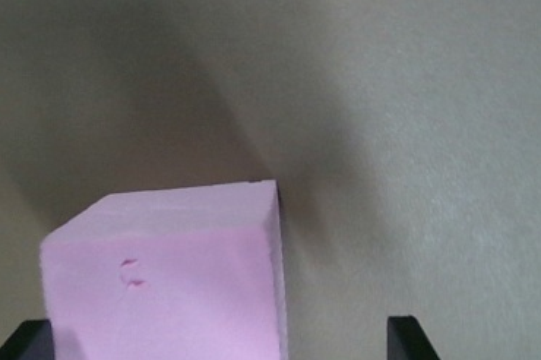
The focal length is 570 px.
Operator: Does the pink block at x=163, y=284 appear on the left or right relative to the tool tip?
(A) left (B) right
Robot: A
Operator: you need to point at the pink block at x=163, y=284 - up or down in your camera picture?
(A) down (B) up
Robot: B
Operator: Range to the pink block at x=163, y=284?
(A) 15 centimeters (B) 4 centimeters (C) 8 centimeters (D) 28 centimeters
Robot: A
